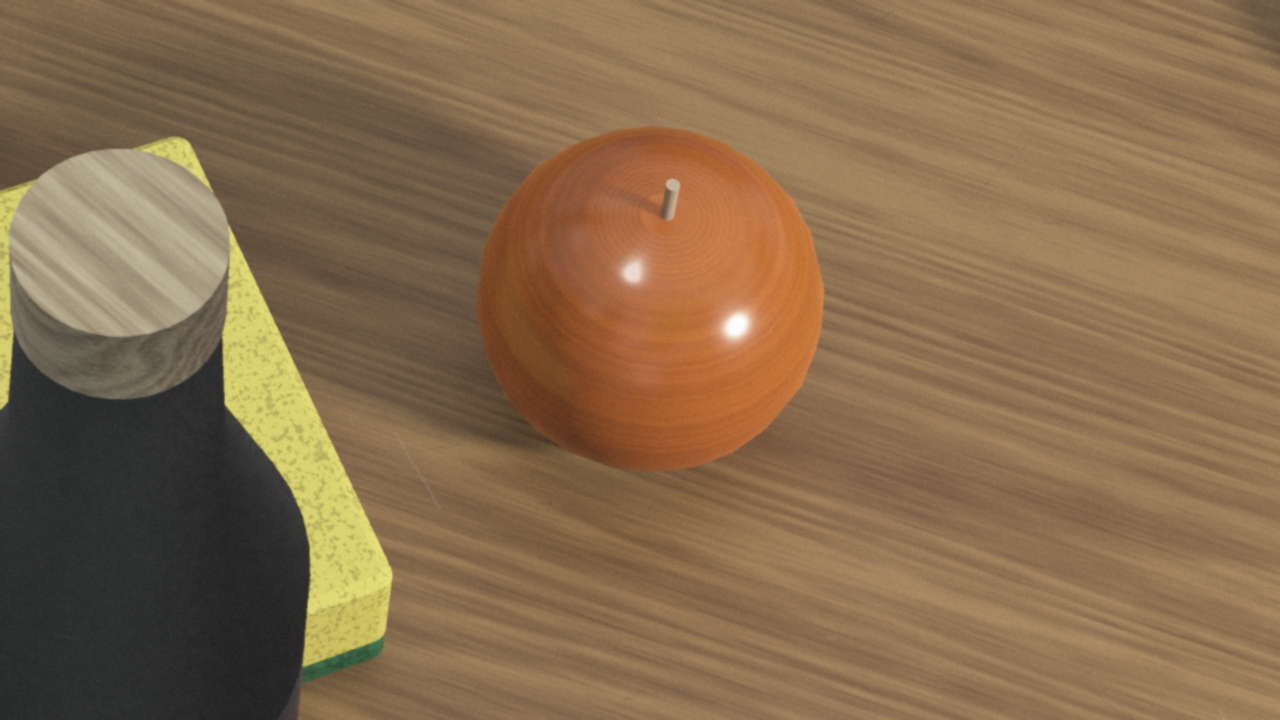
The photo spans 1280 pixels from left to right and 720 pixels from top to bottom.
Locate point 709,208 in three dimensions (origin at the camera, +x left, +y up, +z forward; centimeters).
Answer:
(-1.3, 2.7, 87.7)

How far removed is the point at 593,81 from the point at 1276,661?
0.177 m

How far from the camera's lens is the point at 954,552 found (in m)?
0.914

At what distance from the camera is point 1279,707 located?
904 millimetres

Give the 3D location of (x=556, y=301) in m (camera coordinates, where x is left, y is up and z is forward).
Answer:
(0.015, 0.011, 0.874)

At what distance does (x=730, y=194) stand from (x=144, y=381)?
235mm

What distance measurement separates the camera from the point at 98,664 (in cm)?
71.5

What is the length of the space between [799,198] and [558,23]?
0.200 feet

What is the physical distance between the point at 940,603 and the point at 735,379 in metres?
0.065

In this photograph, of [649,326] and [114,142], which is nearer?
[649,326]

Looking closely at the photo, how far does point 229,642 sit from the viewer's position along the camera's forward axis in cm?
72.2

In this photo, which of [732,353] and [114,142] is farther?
[114,142]

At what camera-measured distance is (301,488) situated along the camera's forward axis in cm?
87.2

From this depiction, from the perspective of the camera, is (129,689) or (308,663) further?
(308,663)

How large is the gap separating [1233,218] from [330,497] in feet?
0.657

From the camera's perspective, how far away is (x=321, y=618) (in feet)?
2.838

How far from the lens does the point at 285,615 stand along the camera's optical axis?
732 mm

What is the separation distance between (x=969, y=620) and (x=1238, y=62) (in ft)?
0.467

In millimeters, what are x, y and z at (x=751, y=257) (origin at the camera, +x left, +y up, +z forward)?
(-20, 19, 876)

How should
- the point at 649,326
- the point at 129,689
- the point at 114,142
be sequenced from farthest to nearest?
the point at 114,142 > the point at 649,326 > the point at 129,689

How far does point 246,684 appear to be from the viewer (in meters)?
0.730

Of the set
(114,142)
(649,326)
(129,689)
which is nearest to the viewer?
(129,689)

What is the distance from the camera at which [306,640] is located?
34.25 inches
